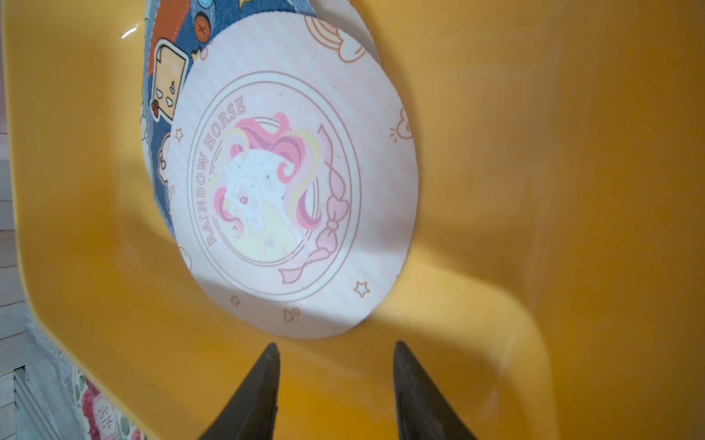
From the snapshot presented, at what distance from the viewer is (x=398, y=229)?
0.122m

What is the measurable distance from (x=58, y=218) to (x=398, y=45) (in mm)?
274

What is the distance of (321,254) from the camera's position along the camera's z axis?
13.4 centimetres

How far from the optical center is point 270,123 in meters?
0.133

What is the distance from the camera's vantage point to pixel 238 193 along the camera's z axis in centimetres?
15.0

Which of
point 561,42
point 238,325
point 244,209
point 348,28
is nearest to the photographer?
point 561,42

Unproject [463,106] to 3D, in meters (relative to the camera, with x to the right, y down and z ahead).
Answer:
(0.054, -0.045, 0.107)

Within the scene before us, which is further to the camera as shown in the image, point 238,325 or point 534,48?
point 238,325

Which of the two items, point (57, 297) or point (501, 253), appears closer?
point (501, 253)

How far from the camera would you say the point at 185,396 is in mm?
139

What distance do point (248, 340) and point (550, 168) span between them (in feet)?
0.612

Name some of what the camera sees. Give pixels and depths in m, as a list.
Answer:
- shallow yellow plastic storage box (535, 153): 0.100 m
- round pale pink coaster (290, 182): 0.133 m
- round dark blue cartoon coaster (164, 76): 0.170 m

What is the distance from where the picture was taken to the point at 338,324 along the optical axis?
0.462ft

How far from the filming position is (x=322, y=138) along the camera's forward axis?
123 millimetres

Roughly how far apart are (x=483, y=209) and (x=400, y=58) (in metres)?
0.075

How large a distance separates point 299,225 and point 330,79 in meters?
0.070

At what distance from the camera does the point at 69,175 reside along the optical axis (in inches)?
7.72

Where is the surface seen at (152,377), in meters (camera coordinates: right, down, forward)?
(-0.112, 0.089, 0.148)
